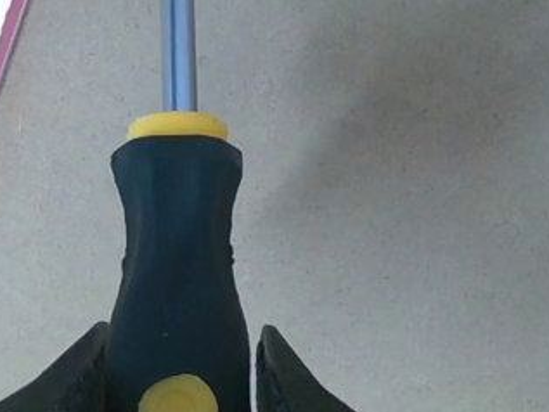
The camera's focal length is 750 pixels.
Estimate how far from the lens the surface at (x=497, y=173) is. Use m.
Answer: 0.179
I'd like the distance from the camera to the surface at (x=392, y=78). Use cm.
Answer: 17.6
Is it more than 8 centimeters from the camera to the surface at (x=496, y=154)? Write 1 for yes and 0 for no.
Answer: 1
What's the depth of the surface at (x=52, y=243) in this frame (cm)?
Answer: 21.7
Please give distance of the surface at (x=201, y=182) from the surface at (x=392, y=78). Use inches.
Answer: 2.9
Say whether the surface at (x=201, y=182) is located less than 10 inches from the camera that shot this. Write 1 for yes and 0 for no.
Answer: 1
